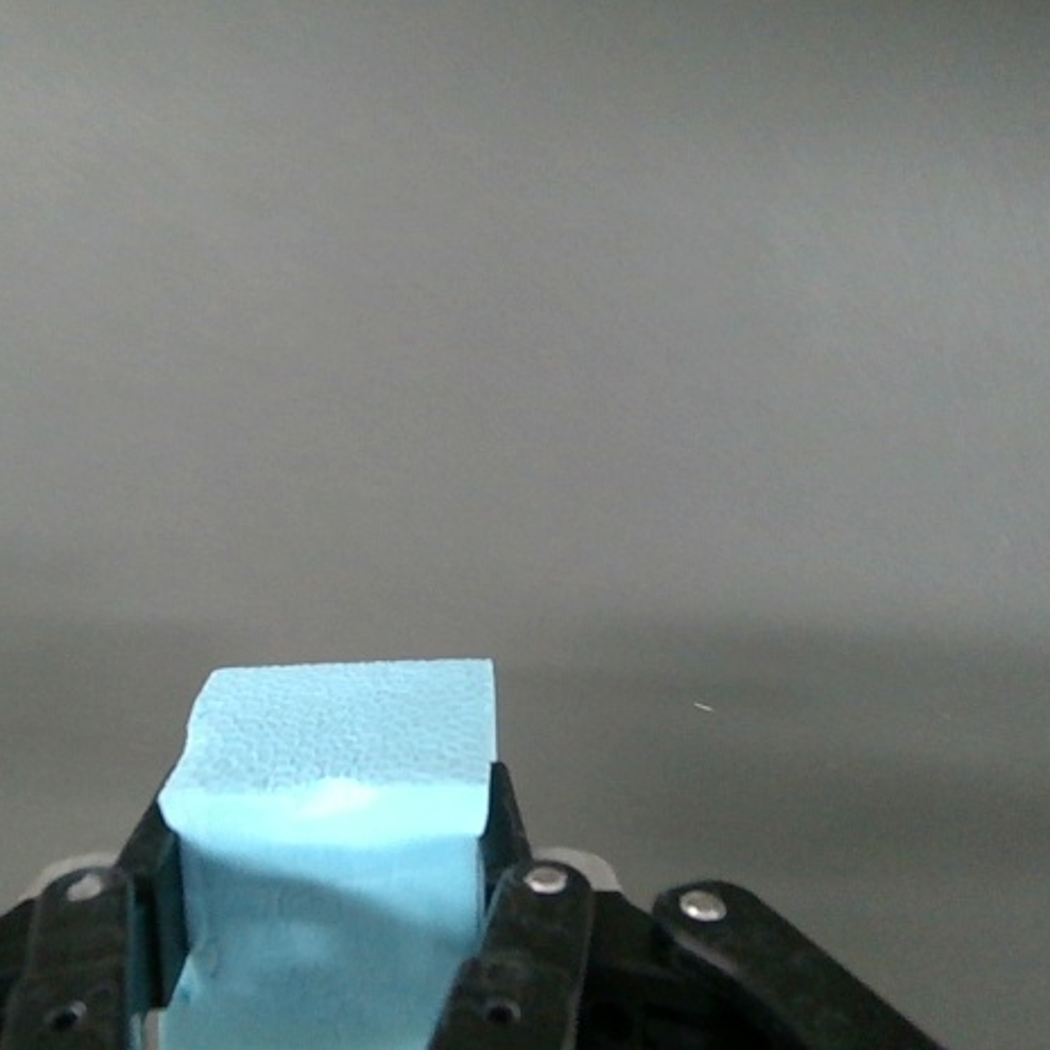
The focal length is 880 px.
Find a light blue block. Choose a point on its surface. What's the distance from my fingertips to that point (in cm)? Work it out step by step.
Where the fingertips would meet: pixel (341, 848), depth ≈ 16.4 cm
Light blue block: pixel (326, 795), depth ≈ 12.6 cm
Ahead = object depth - fingertip depth = 12.6 - 16.4 = -3.8 cm
Right of the fingertips ≈ 0.0 cm
Down from the fingertips ≈ -2.2 cm
Distance = sqrt(ahead^2 + right^2 + down^2) = sqrt((-3.8)^2 + 0.0^2 + (-2.2)^2) = 4.4 cm
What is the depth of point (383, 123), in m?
0.35
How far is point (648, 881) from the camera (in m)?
0.40
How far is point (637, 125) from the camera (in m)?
0.35
